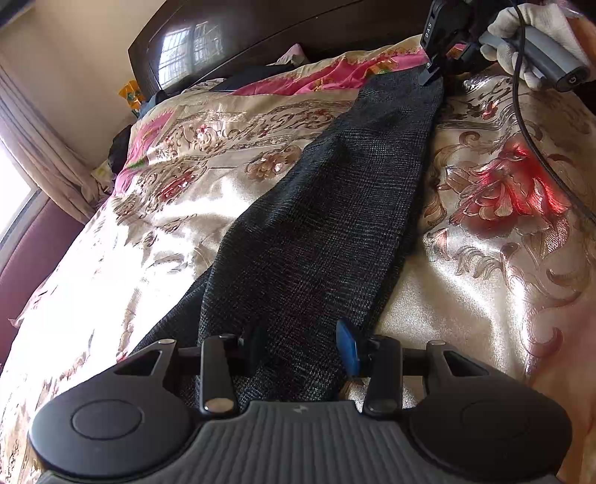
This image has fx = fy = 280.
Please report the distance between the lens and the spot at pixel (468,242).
approx. 14.5 cm

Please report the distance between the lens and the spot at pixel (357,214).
approx. 20.6 cm

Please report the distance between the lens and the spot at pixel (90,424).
approx. 4.2 cm

